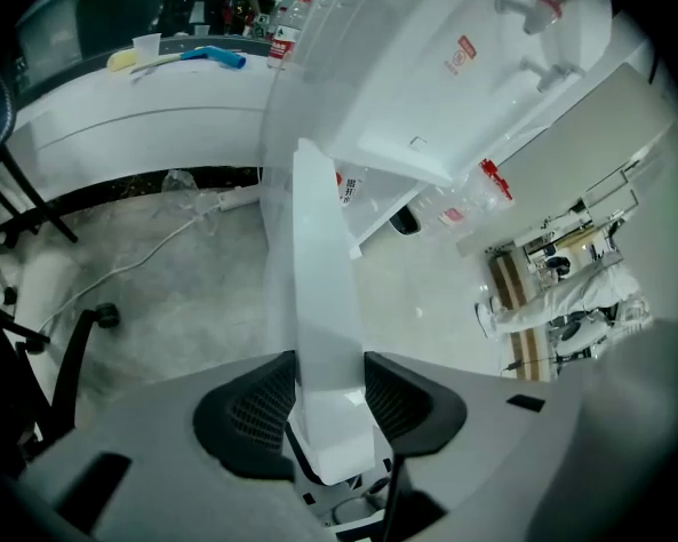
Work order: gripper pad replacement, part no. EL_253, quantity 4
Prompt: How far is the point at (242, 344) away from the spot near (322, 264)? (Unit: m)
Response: 0.410 m

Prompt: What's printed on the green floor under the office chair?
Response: The floor is grey, with no visible print.

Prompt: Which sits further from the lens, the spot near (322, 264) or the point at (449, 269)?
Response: the point at (449, 269)

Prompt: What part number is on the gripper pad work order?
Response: The part number on the work order is EL_253.

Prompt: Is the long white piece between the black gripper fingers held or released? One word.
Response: Held

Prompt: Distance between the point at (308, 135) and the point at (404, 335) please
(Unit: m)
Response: 0.692 m

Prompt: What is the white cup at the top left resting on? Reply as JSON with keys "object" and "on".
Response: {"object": "white cup", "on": "dark countertop"}

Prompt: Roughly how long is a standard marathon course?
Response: About 42.2 km

